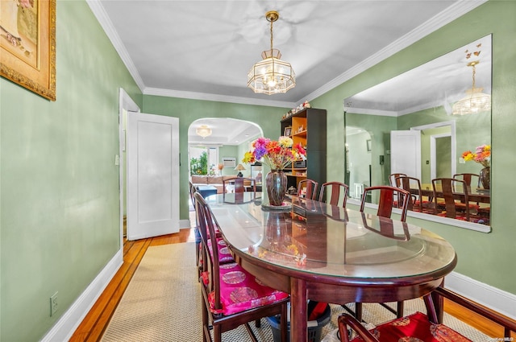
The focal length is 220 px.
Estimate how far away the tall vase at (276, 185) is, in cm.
191.1
